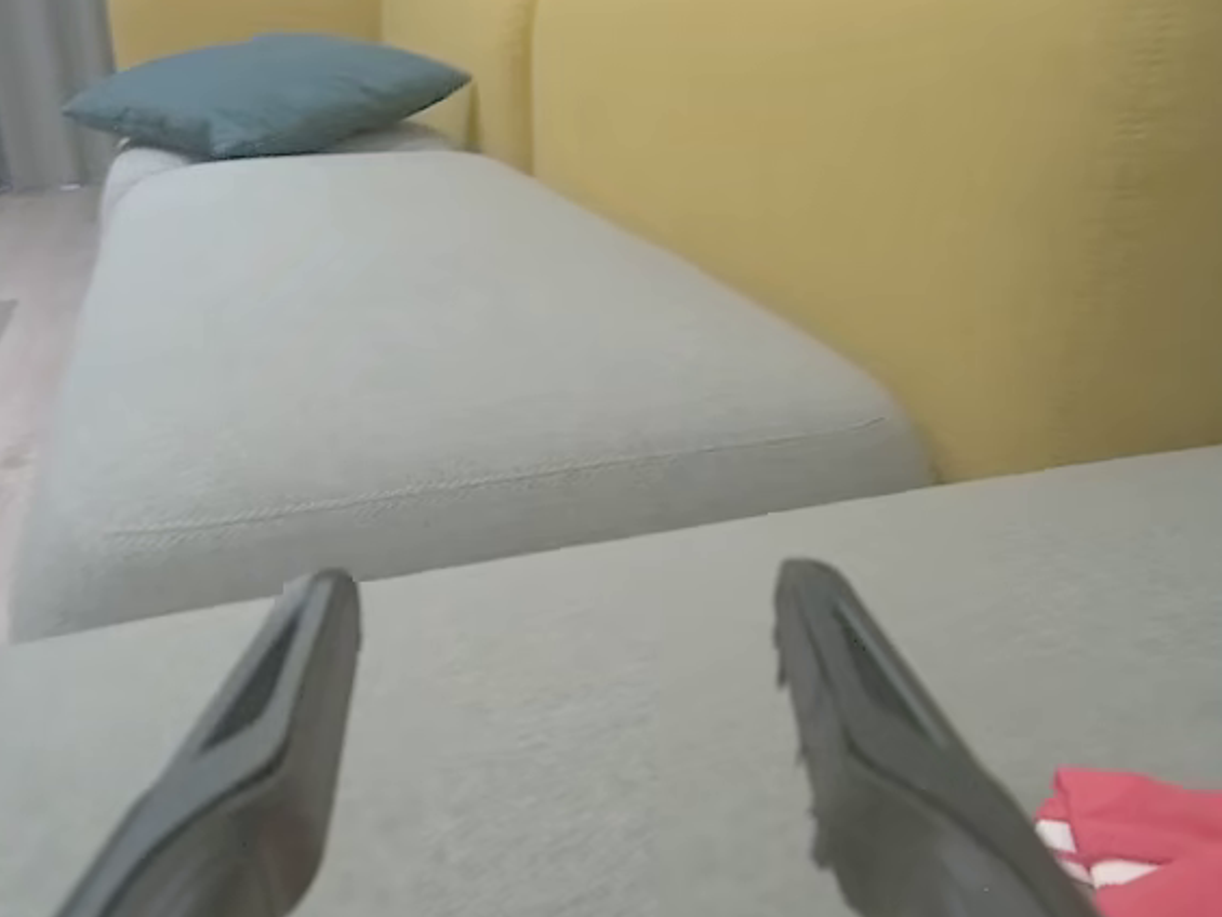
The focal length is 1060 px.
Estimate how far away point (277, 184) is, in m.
1.261
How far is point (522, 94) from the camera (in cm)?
162.5
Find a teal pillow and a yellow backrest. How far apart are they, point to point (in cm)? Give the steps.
Teal pillow: pixel (275, 96), depth ~ 157.1 cm
Yellow backrest: pixel (1037, 89), depth ~ 61.8 cm
Difference across the image ~ 79.6 cm
Depth difference = 157.1 - 61.8 = 95.3 cm
Distance = sqrt(difference across the image**2 + depth difference**2) = sqrt(79.6**2 + 95.3**2) = 124.2 cm
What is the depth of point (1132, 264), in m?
0.612
